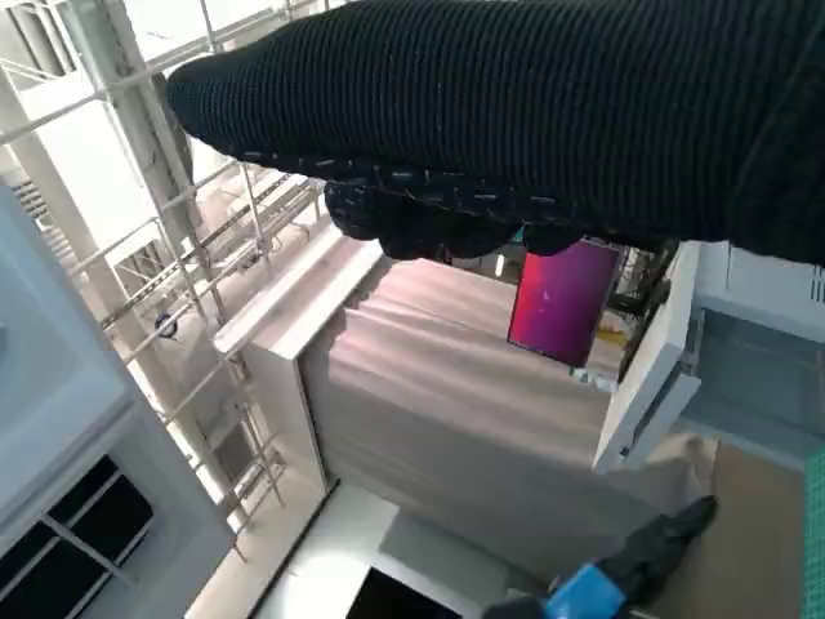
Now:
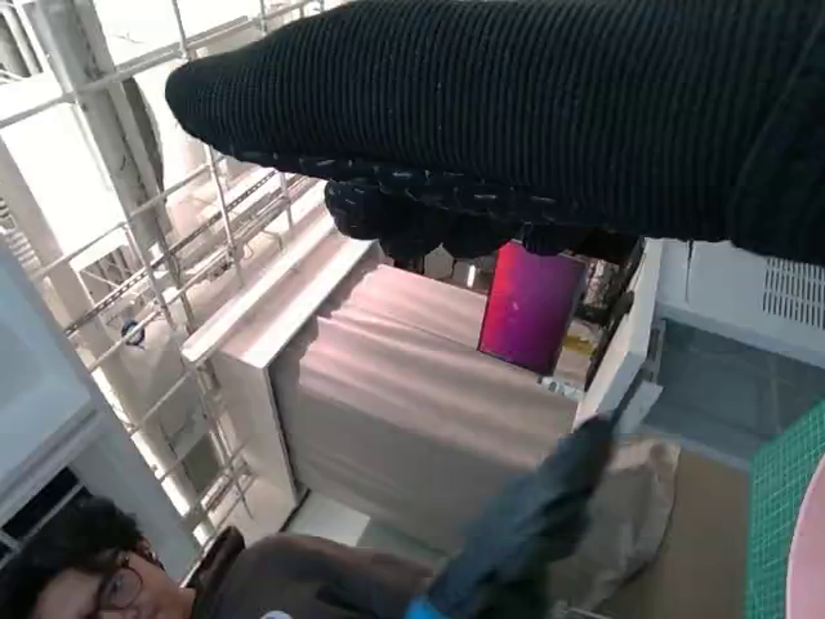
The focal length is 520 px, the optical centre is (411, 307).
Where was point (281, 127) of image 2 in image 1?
on the gripper
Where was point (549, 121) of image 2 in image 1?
on the gripper
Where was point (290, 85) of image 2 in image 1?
on the gripper
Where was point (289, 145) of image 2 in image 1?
on the gripper
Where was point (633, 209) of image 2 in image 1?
on the gripper
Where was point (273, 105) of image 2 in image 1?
on the gripper
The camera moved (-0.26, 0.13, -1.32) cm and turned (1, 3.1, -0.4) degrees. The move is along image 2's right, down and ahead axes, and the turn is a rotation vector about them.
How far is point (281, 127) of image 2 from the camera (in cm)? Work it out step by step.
In image 1: it moves with the camera, so can't triangulate
Depth by eye ≈ 8.0 cm
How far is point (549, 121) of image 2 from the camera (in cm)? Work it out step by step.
In image 1: it moves with the camera, so can't triangulate
Depth by eye ≈ 6.5 cm
